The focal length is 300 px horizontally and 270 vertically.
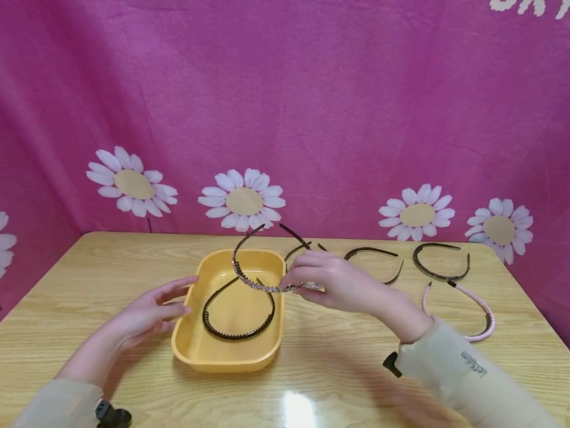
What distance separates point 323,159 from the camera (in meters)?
0.59

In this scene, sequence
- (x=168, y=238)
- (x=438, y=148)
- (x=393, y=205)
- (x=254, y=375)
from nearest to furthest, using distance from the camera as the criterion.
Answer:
(x=254, y=375) → (x=438, y=148) → (x=393, y=205) → (x=168, y=238)

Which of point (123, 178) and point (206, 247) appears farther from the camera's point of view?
point (206, 247)

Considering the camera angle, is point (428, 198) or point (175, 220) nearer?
point (428, 198)

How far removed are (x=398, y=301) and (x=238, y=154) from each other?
41.6 centimetres

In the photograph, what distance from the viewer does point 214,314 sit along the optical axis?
0.55 metres

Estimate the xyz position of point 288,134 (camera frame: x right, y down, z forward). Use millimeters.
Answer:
(8, -165, 563)

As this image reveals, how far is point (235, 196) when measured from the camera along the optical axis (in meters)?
0.66

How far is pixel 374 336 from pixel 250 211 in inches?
15.07

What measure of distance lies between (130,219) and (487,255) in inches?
33.28

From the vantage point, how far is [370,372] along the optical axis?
0.46m

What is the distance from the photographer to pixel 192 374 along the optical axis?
1.552 feet

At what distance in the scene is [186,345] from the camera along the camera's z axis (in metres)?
0.50

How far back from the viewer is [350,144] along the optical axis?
569mm

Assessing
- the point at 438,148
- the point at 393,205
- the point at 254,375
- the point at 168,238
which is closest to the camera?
the point at 254,375

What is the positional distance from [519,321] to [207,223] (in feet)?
2.25

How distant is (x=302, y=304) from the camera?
566 mm

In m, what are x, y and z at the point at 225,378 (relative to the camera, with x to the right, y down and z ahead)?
(-0.090, 0.281, 0.468)

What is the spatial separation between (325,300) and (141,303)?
28.0cm

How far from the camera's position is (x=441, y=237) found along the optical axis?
27.84 inches

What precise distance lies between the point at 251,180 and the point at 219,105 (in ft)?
0.58

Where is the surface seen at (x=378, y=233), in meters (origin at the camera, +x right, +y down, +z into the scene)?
(0.232, 0.053, 0.716)

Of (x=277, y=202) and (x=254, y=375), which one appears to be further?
(x=277, y=202)
